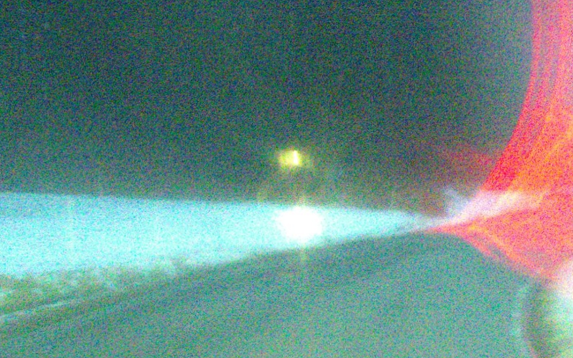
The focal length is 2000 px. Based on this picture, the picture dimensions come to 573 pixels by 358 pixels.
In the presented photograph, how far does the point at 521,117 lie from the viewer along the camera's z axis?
402 inches

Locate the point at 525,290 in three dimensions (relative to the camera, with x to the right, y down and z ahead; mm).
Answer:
(1212, 562, 10103)

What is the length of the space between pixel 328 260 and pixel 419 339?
27215 mm

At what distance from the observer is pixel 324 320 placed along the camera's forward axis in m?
21.1

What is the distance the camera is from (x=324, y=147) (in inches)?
1820

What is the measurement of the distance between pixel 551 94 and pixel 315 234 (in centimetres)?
3620

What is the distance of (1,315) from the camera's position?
25.7m

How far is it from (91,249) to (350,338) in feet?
54.3

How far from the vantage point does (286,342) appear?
18.4 m

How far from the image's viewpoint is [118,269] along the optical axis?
35.6 m

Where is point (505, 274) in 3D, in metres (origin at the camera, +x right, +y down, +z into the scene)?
(1.12, 0.49, 10.23)

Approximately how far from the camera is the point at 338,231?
46258mm

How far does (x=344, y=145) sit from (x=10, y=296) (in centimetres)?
1900

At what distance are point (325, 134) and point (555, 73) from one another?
36344 mm

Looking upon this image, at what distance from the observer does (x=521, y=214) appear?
33.5 ft

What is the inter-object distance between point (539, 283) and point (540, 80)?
1017 millimetres

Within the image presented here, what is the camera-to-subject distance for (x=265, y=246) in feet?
151

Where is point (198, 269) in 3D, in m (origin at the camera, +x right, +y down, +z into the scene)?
(-1.48, 1.50, 33.50)
